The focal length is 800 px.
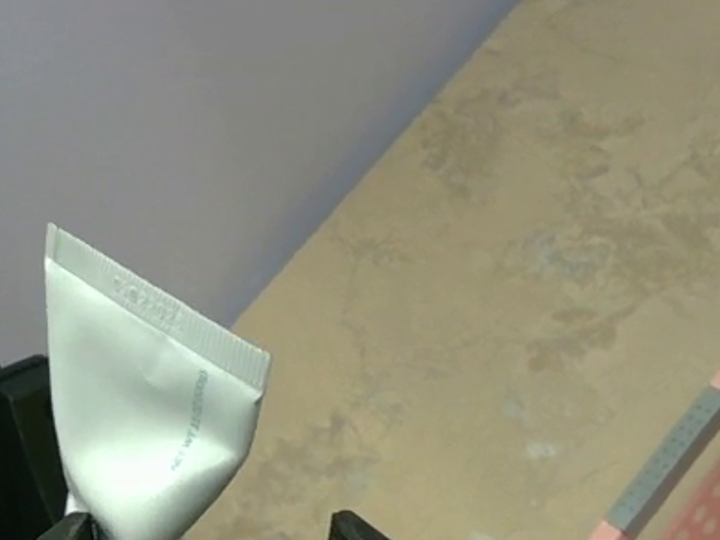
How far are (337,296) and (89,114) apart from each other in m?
0.258

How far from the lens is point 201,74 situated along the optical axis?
669 mm

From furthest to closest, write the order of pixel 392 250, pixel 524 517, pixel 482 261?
pixel 392 250, pixel 482 261, pixel 524 517

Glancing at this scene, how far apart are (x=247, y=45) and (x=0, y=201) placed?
24.4 cm

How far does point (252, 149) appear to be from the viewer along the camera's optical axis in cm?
72.3

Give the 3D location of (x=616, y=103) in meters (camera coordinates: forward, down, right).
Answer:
(0.647, -0.124, 0.188)

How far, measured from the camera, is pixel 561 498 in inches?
19.46

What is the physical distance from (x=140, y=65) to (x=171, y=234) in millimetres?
153

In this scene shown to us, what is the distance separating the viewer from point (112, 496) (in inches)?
5.10

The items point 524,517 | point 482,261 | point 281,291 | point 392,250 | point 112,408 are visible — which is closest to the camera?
point 112,408

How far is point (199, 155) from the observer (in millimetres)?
697

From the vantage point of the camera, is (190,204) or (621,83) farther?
(190,204)

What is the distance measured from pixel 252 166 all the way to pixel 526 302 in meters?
0.282

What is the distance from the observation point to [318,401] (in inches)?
25.28

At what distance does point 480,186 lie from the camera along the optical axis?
677 millimetres

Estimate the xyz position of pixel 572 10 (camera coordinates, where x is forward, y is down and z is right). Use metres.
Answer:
(0.734, -0.221, 0.176)

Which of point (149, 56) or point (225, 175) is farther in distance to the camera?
point (225, 175)

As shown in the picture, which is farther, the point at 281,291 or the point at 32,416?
the point at 281,291

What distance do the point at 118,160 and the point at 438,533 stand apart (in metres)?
0.390

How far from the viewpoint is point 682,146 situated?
0.592m

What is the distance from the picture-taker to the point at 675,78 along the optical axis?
2.067 ft

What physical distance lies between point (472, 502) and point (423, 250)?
0.223 meters

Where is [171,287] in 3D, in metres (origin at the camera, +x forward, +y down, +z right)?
(0.734, 0.016, -0.178)
